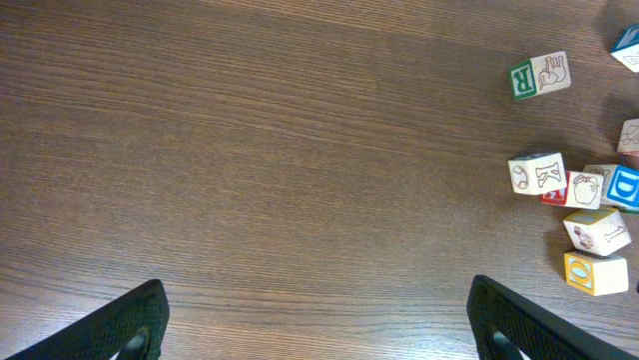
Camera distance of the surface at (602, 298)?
0.310m
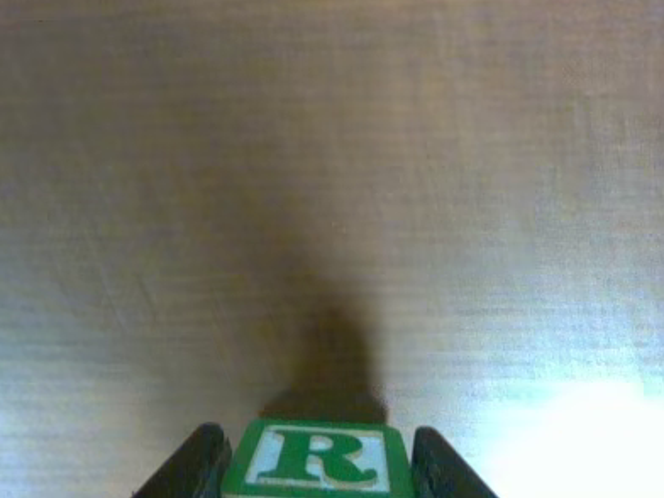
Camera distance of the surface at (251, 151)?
0.101m
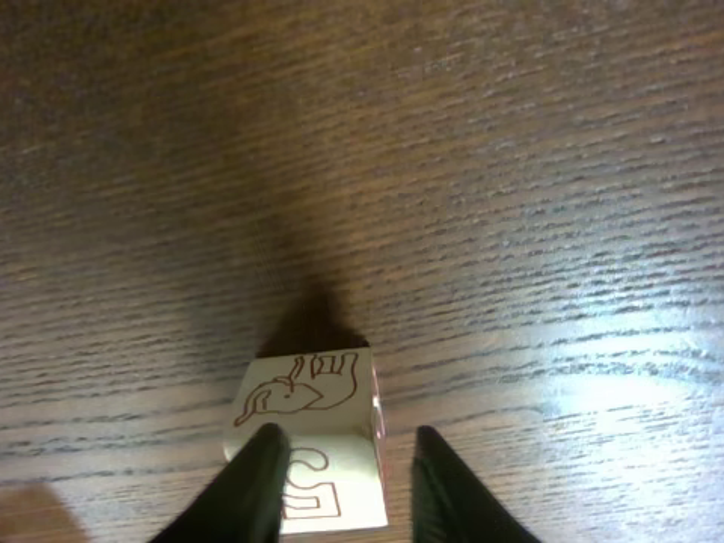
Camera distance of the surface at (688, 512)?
0.141m
